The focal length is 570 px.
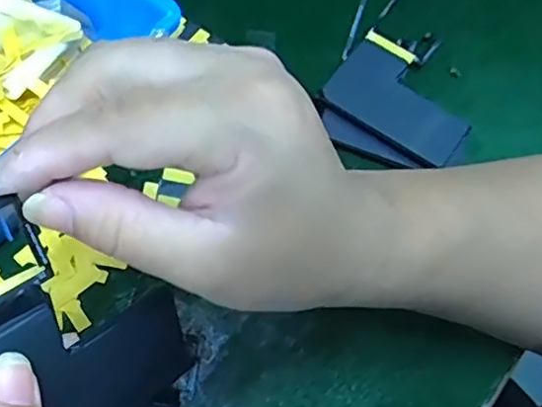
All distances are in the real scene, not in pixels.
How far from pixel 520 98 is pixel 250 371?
238mm

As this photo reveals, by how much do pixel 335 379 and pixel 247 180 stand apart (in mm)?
151

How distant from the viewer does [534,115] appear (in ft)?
1.243

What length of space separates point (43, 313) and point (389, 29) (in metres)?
0.284

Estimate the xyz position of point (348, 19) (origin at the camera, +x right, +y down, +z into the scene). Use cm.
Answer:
(4.1, -10.8, 38.1)

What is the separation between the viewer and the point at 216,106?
0.146 meters

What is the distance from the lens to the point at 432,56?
0.382 metres

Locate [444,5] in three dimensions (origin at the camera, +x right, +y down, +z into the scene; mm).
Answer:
(99, -117, 401)

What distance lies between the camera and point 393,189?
0.698ft

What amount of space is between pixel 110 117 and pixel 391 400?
194 millimetres

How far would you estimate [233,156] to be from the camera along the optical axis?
148 millimetres

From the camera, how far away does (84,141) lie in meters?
0.145

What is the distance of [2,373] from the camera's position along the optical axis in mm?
140

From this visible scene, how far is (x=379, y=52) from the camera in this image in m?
0.367

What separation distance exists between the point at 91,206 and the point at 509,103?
29.9 centimetres

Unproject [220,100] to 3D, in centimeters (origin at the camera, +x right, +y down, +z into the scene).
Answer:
(-1.4, -2.5, 14.7)

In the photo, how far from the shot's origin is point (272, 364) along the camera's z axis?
0.265 metres
